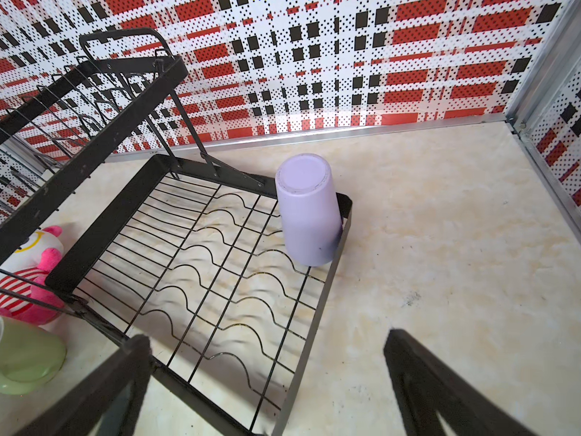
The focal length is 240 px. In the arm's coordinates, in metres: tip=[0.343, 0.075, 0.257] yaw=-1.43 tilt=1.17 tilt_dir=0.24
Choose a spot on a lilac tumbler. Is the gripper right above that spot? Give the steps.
Lilac tumbler: at (308, 206)
Going straight down, the gripper lands at: (315, 406)
Error right in the image ≈ 0.023 m, after correcting for the viewing angle (in raw pixels, the point is left of the landing spot)
Error up in the image ≈ 0.155 m
Image right, in the arm's axes = (cos(yaw), sin(yaw)) = (cos(-1.43), sin(-1.43)) = (0.140, -0.990)
Image up, in the arm's axes = (-sin(yaw), cos(yaw)) = (0.990, 0.140)
Move = error right × image right + error up × image up = 0.023 × (0.140, -0.990) + 0.155 × (0.990, 0.140) = (0.157, -0.001) m
New position = tip + move = (0.343, 0.075) + (0.157, -0.001) = (0.500, 0.074) m
Length of the move = √(0.157² + (-0.001)²) = 0.157 m
Lined up (within 0.02 m)? 0.157 ≥ 0.02, so no
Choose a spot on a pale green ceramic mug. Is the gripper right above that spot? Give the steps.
Pale green ceramic mug: at (6, 356)
Going straight down, the gripper lands at: (315, 406)
Error right in the image ≈ -0.369 m
Error up in the image ≈ 0.044 m
Image right, in the arm's axes = (cos(yaw), sin(yaw)) = (cos(-1.43), sin(-1.43)) = (0.140, -0.990)
Image up, in the arm's axes = (-sin(yaw), cos(yaw)) = (0.990, 0.140)
Move = error right × image right + error up × image up = -0.369 × (0.140, -0.990) + 0.044 × (0.990, 0.140) = (-0.008, 0.371) m
New position = tip + move = (0.343, 0.075) + (-0.008, 0.371) = (0.335, 0.446) m
Length of the move = √((-0.008)² + 0.371²) = 0.371 m
Lined up (within 0.02 m)? 0.371 ≥ 0.02, so no
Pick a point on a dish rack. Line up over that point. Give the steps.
Dish rack: at (180, 270)
Going straight down, the gripper lands at: (315, 406)
Error right in the image ≈ -0.199 m
Error up in the image ≈ 0.171 m
Image right, in the arm's axes = (cos(yaw), sin(yaw)) = (cos(-1.43), sin(-1.43)) = (0.140, -0.990)
Image up, in the arm's axes = (-sin(yaw), cos(yaw)) = (0.990, 0.140)
Move = error right × image right + error up × image up = -0.199 × (0.140, -0.990) + 0.171 × (0.990, 0.140) = (0.141, 0.221) m
New position = tip + move = (0.343, 0.075) + (0.141, 0.221) = (0.484, 0.296) m
Length of the move = √(0.141² + 0.221²) = 0.262 m
Lined up to begin with (within 0.02 m)? 0.262 ≥ 0.02, so no
